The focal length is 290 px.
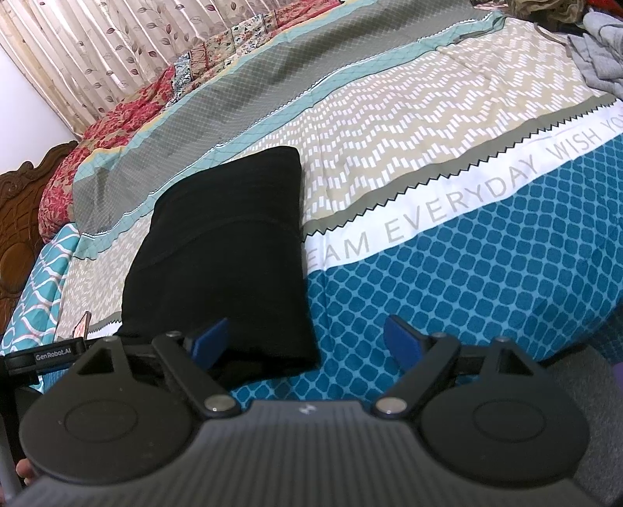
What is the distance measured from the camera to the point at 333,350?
0.608 ft

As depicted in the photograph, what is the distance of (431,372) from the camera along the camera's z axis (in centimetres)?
6.8

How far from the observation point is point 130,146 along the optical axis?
78.2 cm

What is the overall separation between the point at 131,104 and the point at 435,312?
1382mm

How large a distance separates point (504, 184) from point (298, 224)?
182 mm

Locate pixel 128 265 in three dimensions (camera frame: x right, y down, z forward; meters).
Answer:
(-0.328, 0.025, 0.468)

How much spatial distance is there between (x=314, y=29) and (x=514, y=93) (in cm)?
52.8

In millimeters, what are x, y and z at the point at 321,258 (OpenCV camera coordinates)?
(12, 5, 237)

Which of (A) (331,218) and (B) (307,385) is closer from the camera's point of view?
(B) (307,385)

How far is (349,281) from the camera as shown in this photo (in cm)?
21.3

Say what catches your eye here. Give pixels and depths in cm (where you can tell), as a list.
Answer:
- bedspread [428,163]: 23.0 cm
- headboard [23,218]

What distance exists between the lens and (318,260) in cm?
23.8

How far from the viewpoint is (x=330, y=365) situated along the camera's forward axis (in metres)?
0.18

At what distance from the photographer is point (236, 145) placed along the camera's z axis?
0.53 meters

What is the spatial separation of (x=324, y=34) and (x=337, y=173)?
1.542ft

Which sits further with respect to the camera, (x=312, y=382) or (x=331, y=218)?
(x=331, y=218)

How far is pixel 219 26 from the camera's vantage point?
1013 millimetres

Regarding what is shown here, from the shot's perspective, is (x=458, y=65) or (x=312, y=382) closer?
(x=312, y=382)
